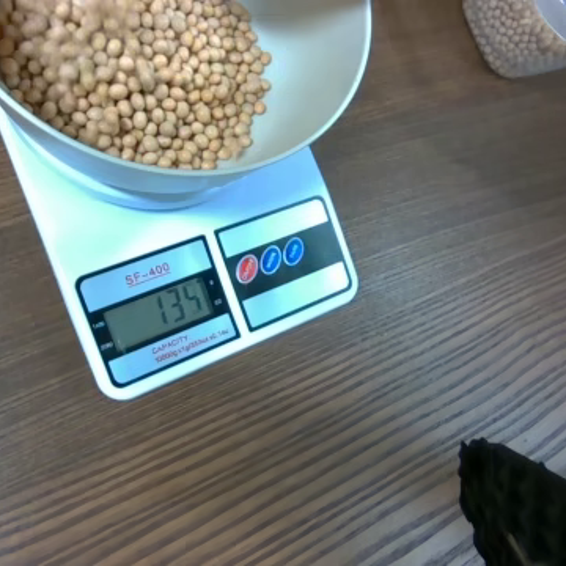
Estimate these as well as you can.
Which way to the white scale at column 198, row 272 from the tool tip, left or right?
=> Left
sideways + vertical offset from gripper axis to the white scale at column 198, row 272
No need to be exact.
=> Left 2 cm, then down 4 cm
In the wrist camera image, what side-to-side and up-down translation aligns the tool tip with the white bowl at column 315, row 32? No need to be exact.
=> Right 4 cm, then up 7 cm
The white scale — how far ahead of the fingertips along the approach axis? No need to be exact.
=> Roughly 16 cm
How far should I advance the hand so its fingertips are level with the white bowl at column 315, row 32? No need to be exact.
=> Roughly 20 cm
